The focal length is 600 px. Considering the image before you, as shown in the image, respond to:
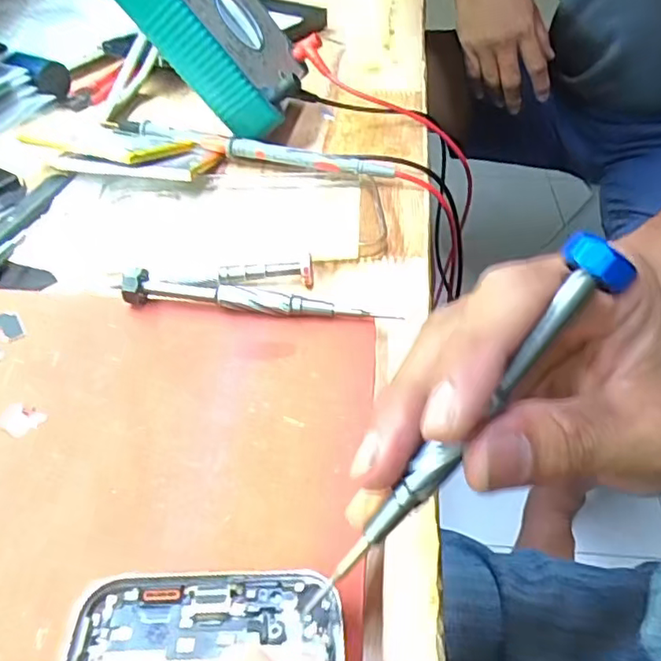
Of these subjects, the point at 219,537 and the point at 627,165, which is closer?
the point at 219,537

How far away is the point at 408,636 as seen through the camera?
0.608ft

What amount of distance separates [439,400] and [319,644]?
0.275 ft

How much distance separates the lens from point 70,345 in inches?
10.46

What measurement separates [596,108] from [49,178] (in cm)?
72.4

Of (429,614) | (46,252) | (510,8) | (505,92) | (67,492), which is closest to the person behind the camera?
(429,614)

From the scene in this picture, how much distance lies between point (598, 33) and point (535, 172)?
340mm

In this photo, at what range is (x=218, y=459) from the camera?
8.71 inches

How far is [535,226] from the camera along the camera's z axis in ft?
3.994

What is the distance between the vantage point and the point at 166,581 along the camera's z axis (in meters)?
0.181

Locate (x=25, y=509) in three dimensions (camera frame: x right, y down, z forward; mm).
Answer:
(-104, 61, 206)

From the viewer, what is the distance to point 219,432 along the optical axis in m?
0.230

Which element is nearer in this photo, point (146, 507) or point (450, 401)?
point (450, 401)

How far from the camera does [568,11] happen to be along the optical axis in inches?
30.15

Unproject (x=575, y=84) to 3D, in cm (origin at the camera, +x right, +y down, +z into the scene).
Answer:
(33.4, -33.5, 82.1)

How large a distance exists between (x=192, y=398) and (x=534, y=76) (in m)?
0.649

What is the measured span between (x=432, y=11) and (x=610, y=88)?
278 mm

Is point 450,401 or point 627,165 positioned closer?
point 450,401

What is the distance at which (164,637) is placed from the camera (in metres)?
0.175

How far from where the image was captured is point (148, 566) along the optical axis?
0.191 m

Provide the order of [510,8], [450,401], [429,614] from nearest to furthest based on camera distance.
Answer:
[450,401], [429,614], [510,8]

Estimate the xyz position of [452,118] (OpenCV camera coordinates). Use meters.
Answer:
(0.177, -0.308, 0.876)

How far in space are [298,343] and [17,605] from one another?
5.51 inches
